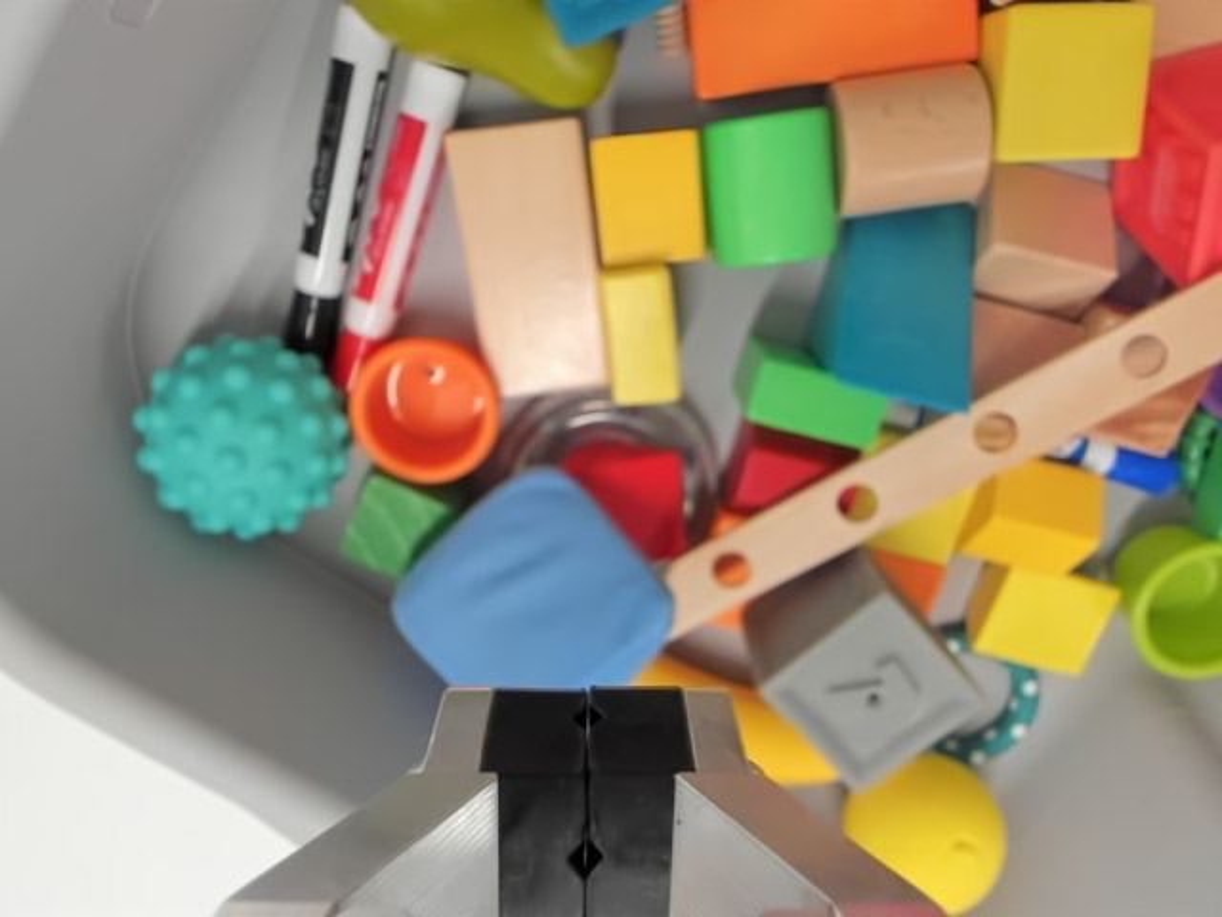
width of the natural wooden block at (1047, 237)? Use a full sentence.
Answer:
From the image, the width of the natural wooden block at (1047, 237) is estimated at 47mm.
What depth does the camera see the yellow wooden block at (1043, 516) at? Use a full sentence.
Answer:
The yellow wooden block at (1043, 516) has a depth from the camera of 346mm.
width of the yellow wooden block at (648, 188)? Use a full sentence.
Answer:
To grasp the yellow wooden block at (648, 188), the gripper must open about 35mm.
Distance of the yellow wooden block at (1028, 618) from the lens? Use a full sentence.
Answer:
Measured from the camera, the yellow wooden block at (1028, 618) is 374mm away.
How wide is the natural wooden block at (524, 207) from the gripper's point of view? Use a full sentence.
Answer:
The physical width of the natural wooden block at (524, 207) comes out to 44mm.
